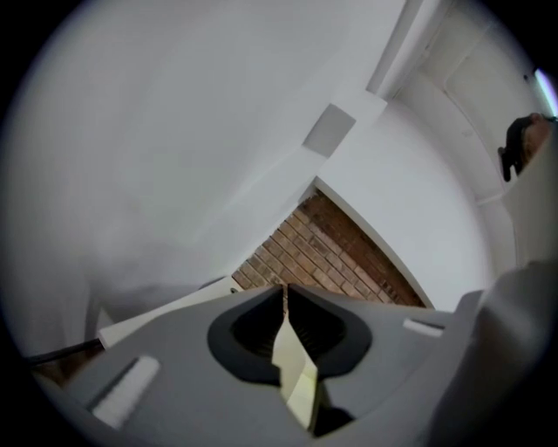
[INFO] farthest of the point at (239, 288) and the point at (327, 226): The point at (327, 226).
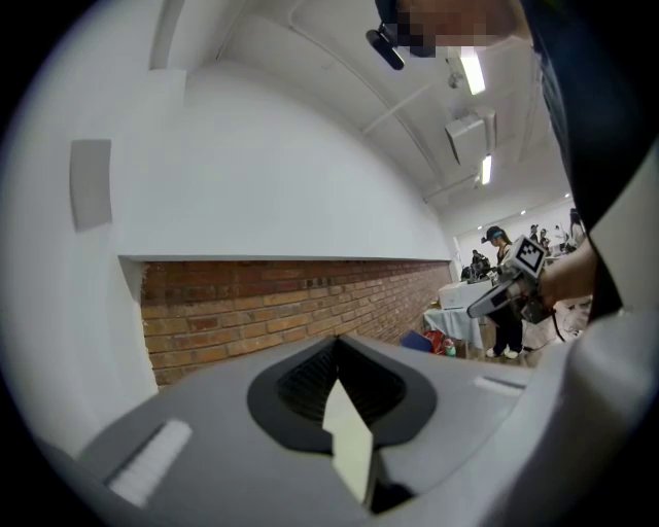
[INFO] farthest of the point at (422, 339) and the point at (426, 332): The point at (426, 332).
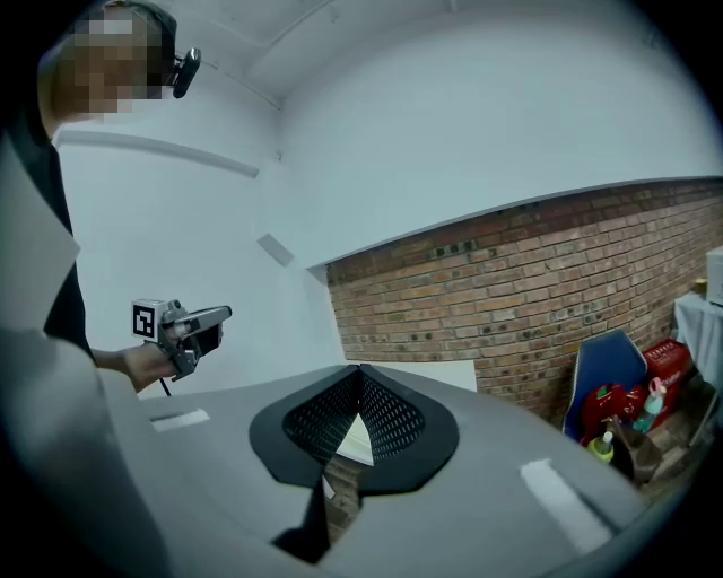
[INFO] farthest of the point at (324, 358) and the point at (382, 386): The point at (324, 358).
